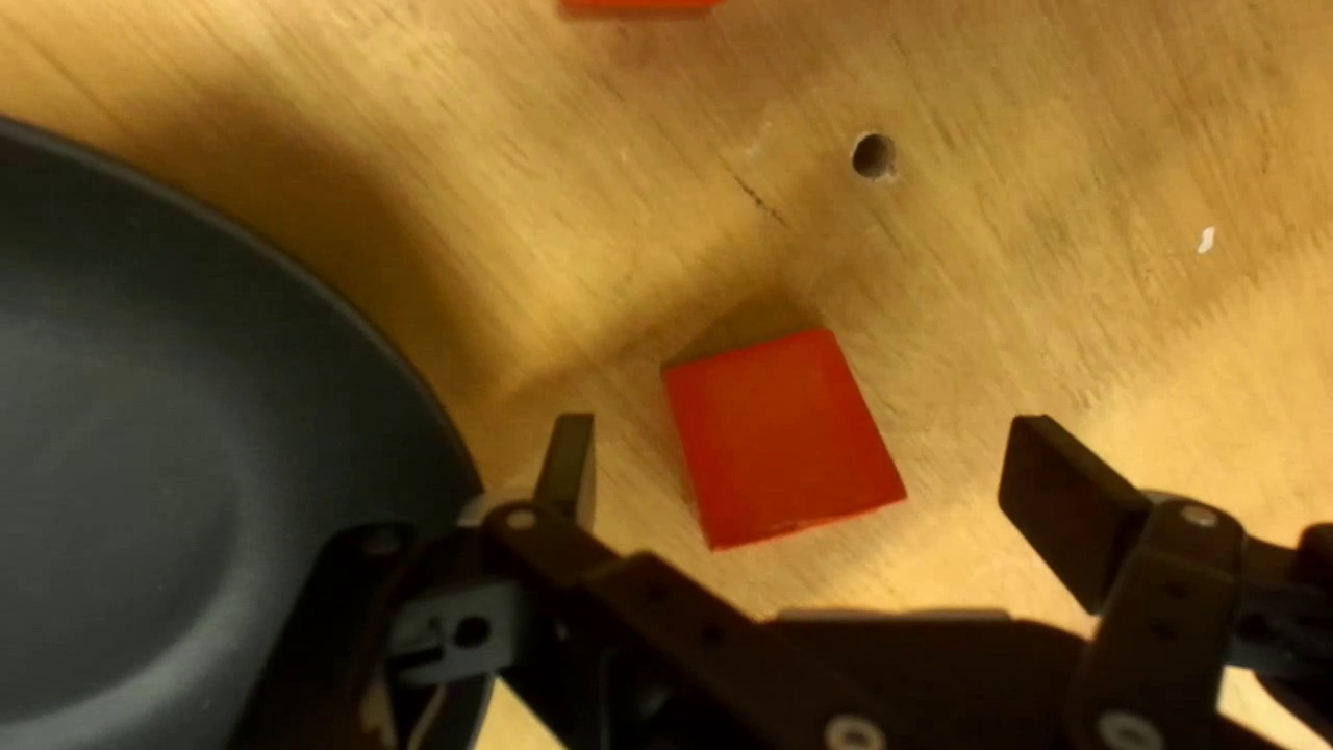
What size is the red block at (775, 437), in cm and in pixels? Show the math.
True span ≈ 3.9 cm
Edge pixels: (687, 461), (869, 412)
Span in the image = √((869 - 687)² + (461 - 412)²) = 188 px
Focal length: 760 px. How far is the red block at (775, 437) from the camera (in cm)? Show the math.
Depth = focal length × true span / span in the image = 760 × 3.9 / 188 = 15.8 cm
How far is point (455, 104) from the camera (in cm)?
14.8
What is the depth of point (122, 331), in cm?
14.2
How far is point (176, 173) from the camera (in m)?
0.146
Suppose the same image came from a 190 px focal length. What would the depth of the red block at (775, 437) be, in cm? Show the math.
Depth = focal length × true span / span in the image = 190 × 3.9 / 188 = 3.9 cm
